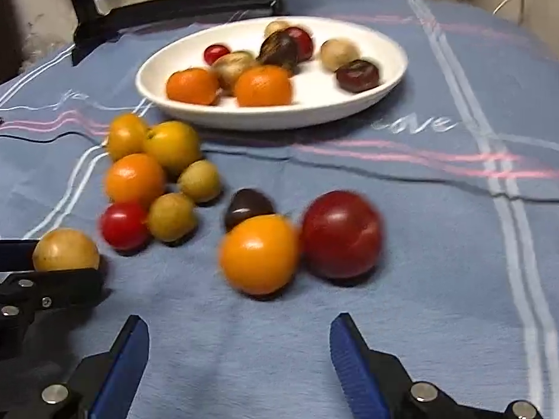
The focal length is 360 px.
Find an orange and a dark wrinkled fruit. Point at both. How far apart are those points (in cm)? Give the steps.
Orange: pixel (261, 250), depth ≈ 15.9 cm
Dark wrinkled fruit: pixel (247, 204), depth ≈ 19.1 cm
Gap across the image ≈ 2.3 cm
Depth gap = 19.1 - 15.9 = 3.2 cm
Total distance = √(gap across the image² + depth gap²) = √(2.3² + 3.2²) = 3.9 cm
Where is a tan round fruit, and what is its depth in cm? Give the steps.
Position in the image: (172, 218)
Edges: (149, 231), (193, 203)
Span in pixels = √((193 - 149)² + (231 - 203)²) = 52 px
Actual span ≈ 2.9 cm
Distance = focal length · actual span / span in pixels = 360 · 2.9 / 52 = 20.1 cm
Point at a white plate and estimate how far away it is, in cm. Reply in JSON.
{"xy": [172, 57], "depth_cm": 36.9}
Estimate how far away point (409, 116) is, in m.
0.259
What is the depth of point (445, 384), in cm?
12.6
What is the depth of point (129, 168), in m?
0.215
